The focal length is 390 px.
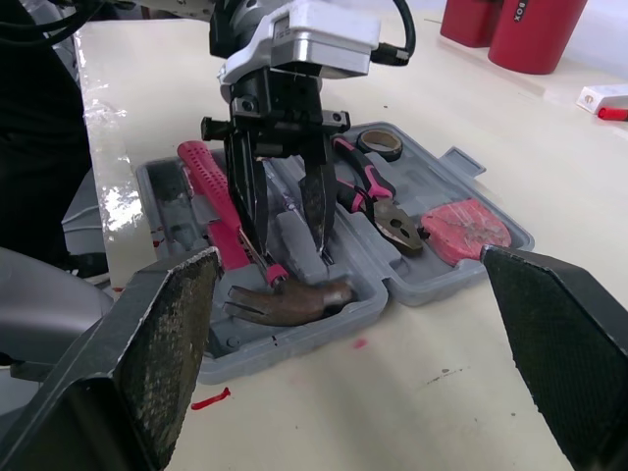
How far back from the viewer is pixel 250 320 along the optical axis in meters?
0.215

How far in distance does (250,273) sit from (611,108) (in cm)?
51.4

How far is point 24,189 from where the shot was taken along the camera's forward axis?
81.2 cm

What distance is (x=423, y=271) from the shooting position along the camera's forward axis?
0.826 ft

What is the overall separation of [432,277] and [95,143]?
0.333 meters

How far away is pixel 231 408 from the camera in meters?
0.189

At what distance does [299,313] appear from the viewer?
0.213 m

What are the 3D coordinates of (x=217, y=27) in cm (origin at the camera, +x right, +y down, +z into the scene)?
(-5.9, -12.5, 22.9)

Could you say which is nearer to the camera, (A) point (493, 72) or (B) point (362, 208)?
(B) point (362, 208)

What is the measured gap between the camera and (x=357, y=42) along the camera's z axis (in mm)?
175

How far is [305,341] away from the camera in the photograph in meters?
0.204

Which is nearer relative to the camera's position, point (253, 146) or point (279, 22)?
point (279, 22)

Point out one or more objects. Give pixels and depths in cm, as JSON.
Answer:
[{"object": "tape roll", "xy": [379, 141], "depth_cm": 37.1}, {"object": "pliers", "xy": [379, 200], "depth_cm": 29.1}]

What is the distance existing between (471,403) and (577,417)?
0.148 m

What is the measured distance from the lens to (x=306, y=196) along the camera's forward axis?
26.7 centimetres

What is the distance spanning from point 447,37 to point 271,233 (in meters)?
0.655

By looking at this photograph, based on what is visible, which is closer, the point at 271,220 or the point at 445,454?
the point at 445,454

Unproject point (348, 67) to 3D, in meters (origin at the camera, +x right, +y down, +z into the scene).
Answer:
(0.015, -0.079, 0.178)
